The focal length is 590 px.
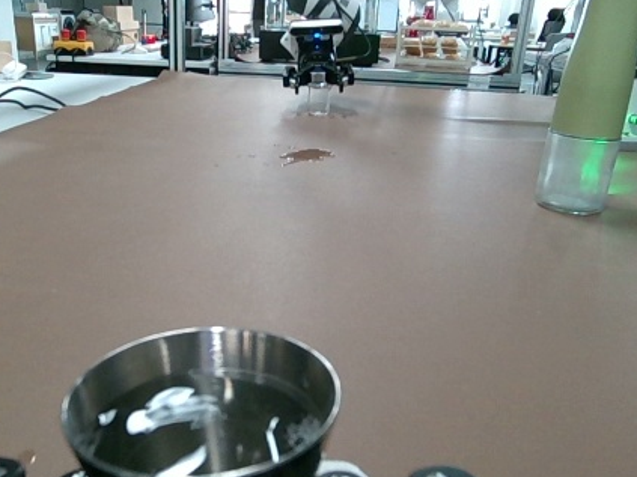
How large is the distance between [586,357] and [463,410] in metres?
0.111

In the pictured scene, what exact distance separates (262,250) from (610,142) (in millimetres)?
392

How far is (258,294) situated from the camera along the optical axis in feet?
1.404

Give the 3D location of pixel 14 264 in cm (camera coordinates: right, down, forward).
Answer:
(-24.1, 2.0, 44.2)

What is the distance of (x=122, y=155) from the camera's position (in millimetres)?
789

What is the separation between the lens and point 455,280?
475mm

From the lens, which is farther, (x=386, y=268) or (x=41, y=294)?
(x=386, y=268)

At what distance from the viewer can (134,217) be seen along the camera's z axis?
0.563 meters

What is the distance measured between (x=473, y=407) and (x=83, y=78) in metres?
1.622

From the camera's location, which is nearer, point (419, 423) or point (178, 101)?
point (419, 423)

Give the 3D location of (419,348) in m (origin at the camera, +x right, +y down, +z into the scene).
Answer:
(0.063, 0.070, 0.375)

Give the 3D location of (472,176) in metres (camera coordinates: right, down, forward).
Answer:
(0.204, -0.082, 0.798)

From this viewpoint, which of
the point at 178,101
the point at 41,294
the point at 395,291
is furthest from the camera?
the point at 178,101

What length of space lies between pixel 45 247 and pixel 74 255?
31 millimetres

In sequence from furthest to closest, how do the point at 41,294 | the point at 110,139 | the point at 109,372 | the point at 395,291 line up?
the point at 110,139
the point at 395,291
the point at 41,294
the point at 109,372

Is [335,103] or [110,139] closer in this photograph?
[110,139]

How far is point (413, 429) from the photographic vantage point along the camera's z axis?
30.0 cm

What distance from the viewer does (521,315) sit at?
0.430m

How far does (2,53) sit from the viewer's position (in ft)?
5.482

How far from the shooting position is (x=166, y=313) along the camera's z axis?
390 millimetres

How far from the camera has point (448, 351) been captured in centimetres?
37.4

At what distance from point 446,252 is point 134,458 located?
1.401 feet

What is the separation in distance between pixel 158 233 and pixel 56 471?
11.69 inches
